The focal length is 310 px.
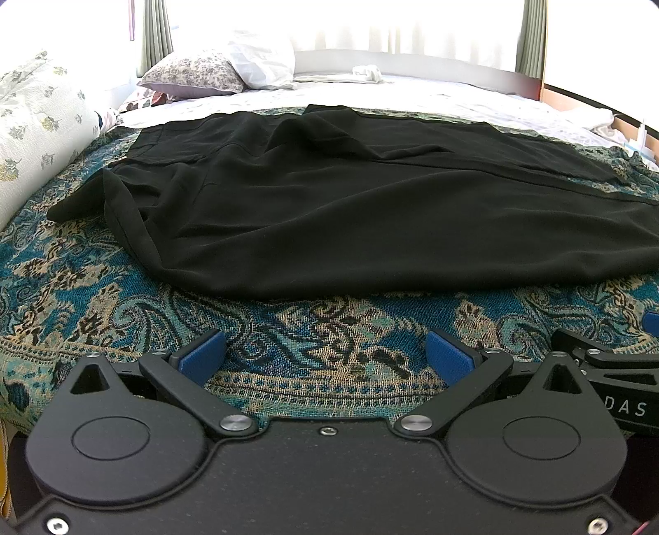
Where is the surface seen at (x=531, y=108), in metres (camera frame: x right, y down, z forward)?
(0.815, -0.601, 0.919)

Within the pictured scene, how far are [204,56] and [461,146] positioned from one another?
1023 mm

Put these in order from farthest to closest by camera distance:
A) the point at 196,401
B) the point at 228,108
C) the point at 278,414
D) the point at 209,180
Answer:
1. the point at 228,108
2. the point at 209,180
3. the point at 278,414
4. the point at 196,401

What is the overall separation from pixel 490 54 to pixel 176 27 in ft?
5.941

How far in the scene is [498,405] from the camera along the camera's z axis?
2.36 inches

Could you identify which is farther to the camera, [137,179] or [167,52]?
[167,52]

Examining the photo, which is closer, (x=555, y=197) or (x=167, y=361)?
(x=167, y=361)

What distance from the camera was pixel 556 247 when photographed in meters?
0.198

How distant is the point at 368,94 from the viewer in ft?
2.639

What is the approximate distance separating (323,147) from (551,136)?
2.136 ft

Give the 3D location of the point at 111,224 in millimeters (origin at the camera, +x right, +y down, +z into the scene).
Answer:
(-175, -28, 203)

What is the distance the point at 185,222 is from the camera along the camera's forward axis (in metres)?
0.223

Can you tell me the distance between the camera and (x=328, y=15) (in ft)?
4.113

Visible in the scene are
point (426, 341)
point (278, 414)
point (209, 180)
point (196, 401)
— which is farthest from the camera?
point (209, 180)

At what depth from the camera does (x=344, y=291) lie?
16.8 cm

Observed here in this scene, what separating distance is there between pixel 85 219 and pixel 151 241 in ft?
0.508

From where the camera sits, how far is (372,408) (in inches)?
4.60

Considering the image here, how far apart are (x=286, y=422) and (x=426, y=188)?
242mm

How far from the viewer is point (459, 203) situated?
9.86 inches

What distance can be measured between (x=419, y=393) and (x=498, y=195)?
0.751 ft

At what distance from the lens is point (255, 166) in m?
0.286

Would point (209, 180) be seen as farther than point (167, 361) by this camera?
Yes

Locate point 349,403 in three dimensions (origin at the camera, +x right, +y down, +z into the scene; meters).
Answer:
(0.009, 0.060, 0.119)
